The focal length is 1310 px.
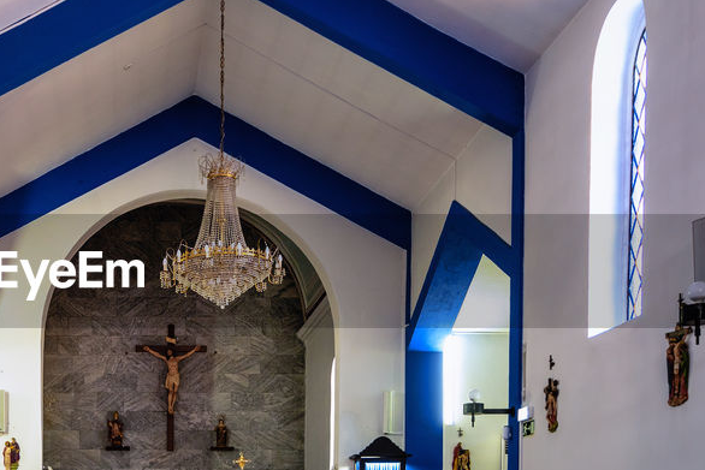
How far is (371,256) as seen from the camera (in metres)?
14.2

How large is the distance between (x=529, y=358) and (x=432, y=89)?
2113 millimetres

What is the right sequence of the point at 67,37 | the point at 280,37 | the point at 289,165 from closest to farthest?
the point at 67,37 → the point at 280,37 → the point at 289,165

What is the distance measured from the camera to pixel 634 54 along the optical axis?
821 cm

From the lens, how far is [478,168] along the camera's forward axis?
11.2 meters

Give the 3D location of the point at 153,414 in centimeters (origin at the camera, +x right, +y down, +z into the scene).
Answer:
(-268, 243, 1749)

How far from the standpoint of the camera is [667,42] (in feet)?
23.7

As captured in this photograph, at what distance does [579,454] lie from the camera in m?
8.51

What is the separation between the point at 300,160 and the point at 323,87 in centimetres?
230

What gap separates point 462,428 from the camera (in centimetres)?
1557

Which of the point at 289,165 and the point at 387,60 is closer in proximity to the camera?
the point at 387,60

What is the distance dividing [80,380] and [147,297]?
1.46 metres

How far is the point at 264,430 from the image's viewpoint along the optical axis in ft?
58.3

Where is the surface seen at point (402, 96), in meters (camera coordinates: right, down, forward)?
(0.40, -1.15, 11.05)

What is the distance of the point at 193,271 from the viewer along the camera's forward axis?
35.2 ft

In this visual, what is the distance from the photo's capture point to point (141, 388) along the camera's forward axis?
17.5 meters

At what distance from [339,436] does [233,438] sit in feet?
13.5

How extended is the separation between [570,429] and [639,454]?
1.30 metres

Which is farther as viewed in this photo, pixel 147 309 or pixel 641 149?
pixel 147 309

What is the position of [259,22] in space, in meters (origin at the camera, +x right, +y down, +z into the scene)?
(-0.78, -1.78, 11.00)

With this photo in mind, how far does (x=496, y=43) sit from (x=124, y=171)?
524cm

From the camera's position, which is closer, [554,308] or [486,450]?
[554,308]

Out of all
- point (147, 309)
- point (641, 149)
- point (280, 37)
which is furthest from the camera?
point (147, 309)
